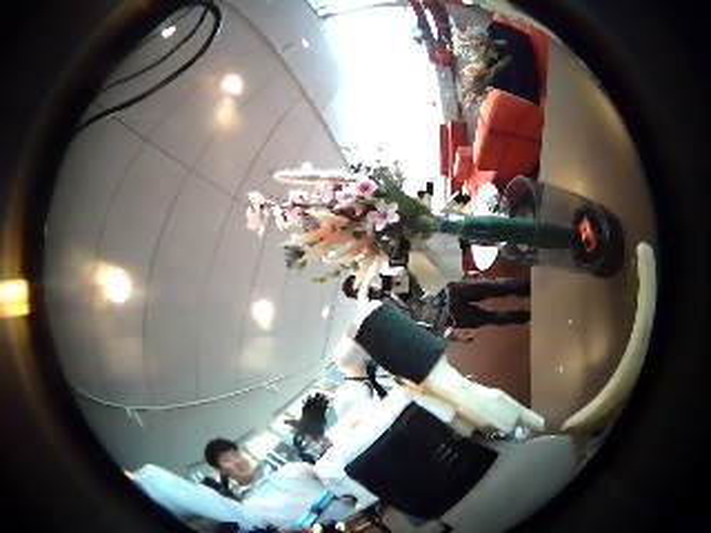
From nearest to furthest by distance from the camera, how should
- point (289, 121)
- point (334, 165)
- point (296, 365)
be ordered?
point (289, 121) < point (296, 365) < point (334, 165)

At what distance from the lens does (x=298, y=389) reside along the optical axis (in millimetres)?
2645

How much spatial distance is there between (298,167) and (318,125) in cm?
127.3

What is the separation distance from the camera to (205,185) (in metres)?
1.17

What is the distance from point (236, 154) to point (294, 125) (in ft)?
4.16

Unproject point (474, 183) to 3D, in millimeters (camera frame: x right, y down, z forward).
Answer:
(1585, -1015, 1691)

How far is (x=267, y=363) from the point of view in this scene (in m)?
1.99

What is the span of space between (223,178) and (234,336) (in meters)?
1.69

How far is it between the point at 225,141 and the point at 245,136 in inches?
11.39

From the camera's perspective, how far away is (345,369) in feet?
1.47

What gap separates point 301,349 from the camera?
269.9cm

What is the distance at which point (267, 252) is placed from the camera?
198.7 centimetres

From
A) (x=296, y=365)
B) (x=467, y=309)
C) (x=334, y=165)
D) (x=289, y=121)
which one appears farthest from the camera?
(x=334, y=165)

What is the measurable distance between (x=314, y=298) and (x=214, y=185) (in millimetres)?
2352

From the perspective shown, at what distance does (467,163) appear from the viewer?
169.9 cm

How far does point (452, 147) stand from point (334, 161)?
2.77m

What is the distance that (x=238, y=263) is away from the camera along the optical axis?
1.61 meters

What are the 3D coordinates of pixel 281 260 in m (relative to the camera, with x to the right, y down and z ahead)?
(-0.943, -0.028, 2.217)

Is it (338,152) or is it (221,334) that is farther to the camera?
(338,152)

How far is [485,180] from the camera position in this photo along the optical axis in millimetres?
1362

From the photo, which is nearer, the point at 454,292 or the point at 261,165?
the point at 454,292

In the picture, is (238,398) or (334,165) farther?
(334,165)

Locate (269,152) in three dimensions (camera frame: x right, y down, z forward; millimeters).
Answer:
(-1035, -1443, 1805)
